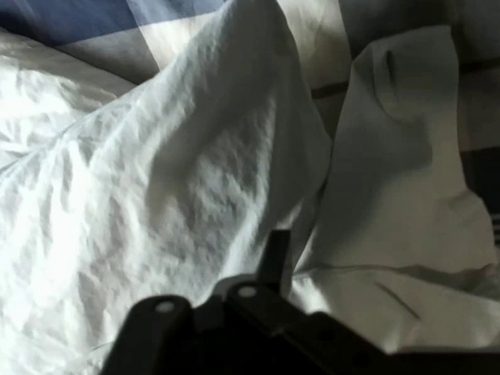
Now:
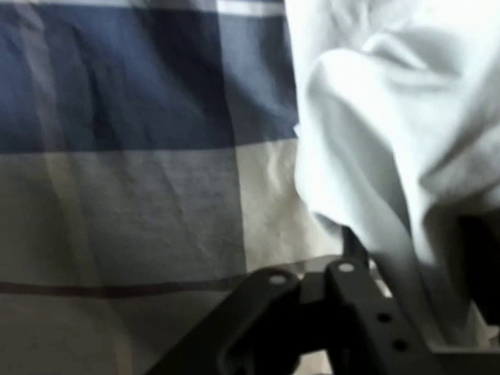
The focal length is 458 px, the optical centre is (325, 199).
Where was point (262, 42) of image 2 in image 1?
out of view
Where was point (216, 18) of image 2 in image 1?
out of view
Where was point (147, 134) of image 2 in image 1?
out of view
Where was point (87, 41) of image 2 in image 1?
out of view
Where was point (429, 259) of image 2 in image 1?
out of view
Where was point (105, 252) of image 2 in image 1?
[467, 35]
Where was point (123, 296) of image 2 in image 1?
[475, 71]
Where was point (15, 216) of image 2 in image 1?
[414, 16]
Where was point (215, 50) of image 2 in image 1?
out of view
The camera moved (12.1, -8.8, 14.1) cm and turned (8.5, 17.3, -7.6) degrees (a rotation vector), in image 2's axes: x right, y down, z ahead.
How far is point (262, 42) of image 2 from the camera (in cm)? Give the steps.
Same point in image 1: out of view, so can't triangulate
Depth by eye: about 20.3 cm
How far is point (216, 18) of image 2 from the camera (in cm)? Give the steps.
Same point in image 1: out of view, so can't triangulate
Depth by eye: about 19.7 cm
